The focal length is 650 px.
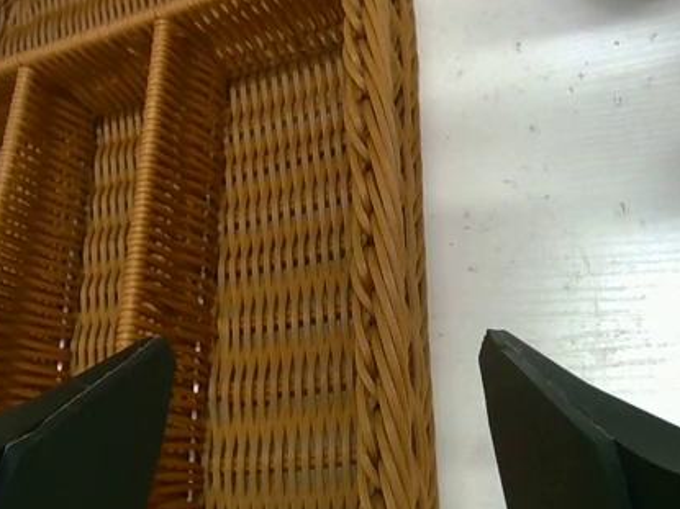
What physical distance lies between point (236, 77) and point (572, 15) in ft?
0.517

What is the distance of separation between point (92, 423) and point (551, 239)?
18.7 cm

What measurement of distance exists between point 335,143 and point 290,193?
1.17 inches

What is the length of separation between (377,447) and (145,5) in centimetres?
29.7

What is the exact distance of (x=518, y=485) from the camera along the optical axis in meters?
0.119

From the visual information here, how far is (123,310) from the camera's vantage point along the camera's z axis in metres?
0.235

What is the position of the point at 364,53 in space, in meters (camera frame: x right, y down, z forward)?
(0.009, -0.070, 0.226)

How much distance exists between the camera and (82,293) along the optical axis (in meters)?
0.319

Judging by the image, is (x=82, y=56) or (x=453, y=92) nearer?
(x=453, y=92)

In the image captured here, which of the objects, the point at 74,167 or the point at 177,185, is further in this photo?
the point at 74,167

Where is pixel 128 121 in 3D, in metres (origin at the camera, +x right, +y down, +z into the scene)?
(-0.113, -0.071, 0.345)

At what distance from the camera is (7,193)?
11.55 inches

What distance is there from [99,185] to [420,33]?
0.593ft

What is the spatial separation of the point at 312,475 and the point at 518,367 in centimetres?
14.9

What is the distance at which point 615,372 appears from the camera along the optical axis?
8.64 inches

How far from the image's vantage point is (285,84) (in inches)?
12.17

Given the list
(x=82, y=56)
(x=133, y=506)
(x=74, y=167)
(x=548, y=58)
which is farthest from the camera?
(x=74, y=167)

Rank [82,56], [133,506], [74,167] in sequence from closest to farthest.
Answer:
[133,506]
[82,56]
[74,167]

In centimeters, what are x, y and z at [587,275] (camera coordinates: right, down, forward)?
(9.0, 0.8, 23.3)

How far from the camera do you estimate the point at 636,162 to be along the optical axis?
0.783 ft

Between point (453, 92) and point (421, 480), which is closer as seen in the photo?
point (421, 480)

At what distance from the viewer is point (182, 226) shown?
27.3 cm

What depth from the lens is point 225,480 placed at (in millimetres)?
260
